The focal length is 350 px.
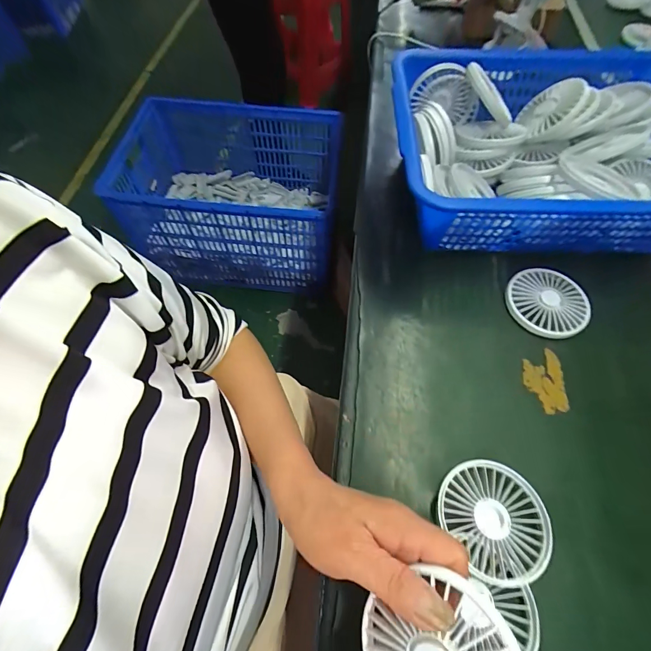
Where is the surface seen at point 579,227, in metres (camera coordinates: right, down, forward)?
(0.277, -0.107, 0.382)

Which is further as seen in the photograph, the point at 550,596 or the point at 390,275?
the point at 390,275

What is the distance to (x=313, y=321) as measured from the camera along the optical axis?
1180 mm

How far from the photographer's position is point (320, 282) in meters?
1.17

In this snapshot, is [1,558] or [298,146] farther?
[298,146]

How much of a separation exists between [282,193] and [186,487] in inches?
47.58

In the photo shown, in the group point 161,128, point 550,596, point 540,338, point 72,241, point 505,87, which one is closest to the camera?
point 72,241

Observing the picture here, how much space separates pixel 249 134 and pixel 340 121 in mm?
296

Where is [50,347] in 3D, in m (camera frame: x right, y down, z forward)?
(-0.131, 0.010, 0.167)

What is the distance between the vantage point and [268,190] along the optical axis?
126.4 centimetres

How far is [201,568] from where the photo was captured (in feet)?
0.73

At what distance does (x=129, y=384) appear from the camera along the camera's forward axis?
0.640ft

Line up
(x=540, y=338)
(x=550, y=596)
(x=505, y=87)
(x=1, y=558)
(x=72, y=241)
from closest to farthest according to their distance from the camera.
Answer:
(x=1, y=558) < (x=72, y=241) < (x=550, y=596) < (x=540, y=338) < (x=505, y=87)

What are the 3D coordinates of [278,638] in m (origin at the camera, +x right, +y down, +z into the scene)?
(-0.053, 0.348, 0.389)

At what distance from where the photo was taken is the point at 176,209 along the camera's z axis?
3.030 ft

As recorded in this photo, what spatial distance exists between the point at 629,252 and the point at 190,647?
22.75 inches

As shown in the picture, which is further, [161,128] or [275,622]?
[161,128]

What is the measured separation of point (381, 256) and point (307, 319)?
29.48 inches

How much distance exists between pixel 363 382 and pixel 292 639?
33.8cm

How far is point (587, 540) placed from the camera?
308mm

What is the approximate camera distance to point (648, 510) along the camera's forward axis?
0.32 m

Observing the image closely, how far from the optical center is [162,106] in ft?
3.46

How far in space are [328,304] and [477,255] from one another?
74.0 centimetres
